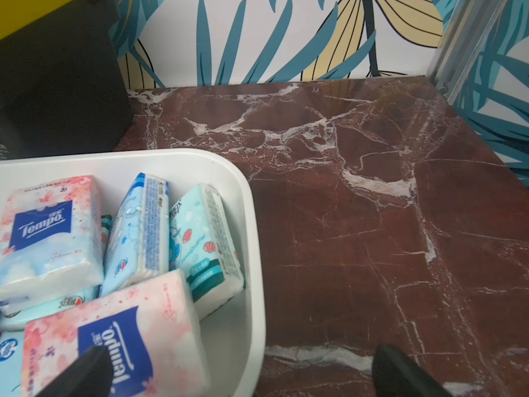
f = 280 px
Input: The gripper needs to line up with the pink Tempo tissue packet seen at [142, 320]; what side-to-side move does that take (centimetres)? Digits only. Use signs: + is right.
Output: -4.6
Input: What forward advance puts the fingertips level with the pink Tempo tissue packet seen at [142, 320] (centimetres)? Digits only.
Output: 2.8
